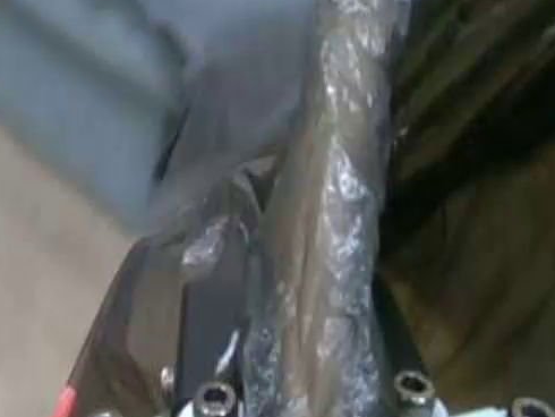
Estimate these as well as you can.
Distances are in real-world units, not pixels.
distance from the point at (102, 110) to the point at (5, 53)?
roughly 0.194 m

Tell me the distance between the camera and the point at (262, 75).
The point at (262, 75) sits about 0.838 m away.

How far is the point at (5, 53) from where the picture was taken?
The camera is 0.807 m from the point at (5, 53).

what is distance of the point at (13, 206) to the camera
0.749 m or so.

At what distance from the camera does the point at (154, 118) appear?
Estimated at 0.707 m.

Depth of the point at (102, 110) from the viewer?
About 0.751 m.

